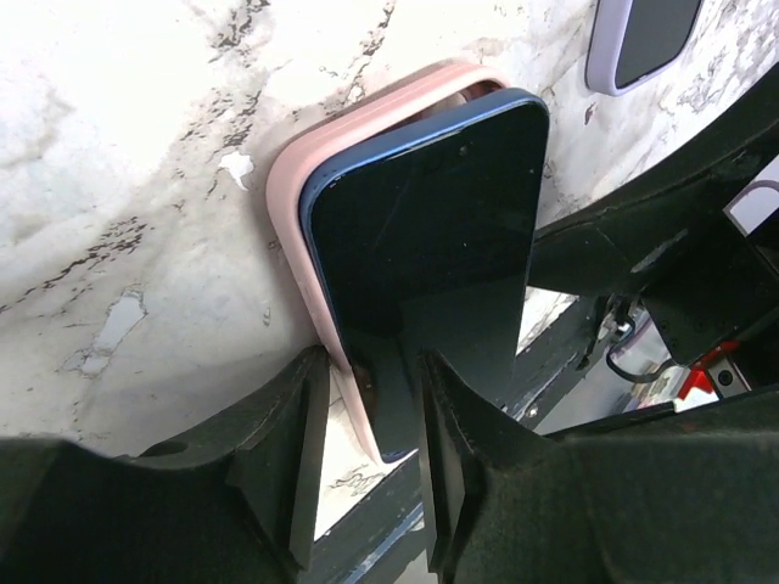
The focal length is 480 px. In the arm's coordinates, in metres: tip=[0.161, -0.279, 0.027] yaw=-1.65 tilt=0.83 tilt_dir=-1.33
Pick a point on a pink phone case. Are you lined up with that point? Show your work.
Pink phone case: at (418, 94)
Going straight down, the gripper lands at: (372, 358)
Offset right in the picture ≈ 0.019 m
Offset up in the picture ≈ 0.075 m
Picture right, in the arm's axes = (cos(yaw), sin(yaw)) = (cos(-1.65), sin(-1.65)) = (-0.079, -0.997)
Picture up, in the arm's axes = (-sin(yaw), cos(yaw)) = (0.997, -0.079)
Move = offset right × picture right + offset up × picture up = 0.019 × (-0.079, -0.997) + 0.075 × (0.997, -0.079) = (0.073, -0.025) m
Target = tip + move = (0.161, -0.279) + (0.073, -0.025) = (0.234, -0.304) m
Length of the move = √(0.073² + (-0.025)²) = 0.077 m
Lined up (within 0.02 m)? 0.077 ≥ 0.02, so no
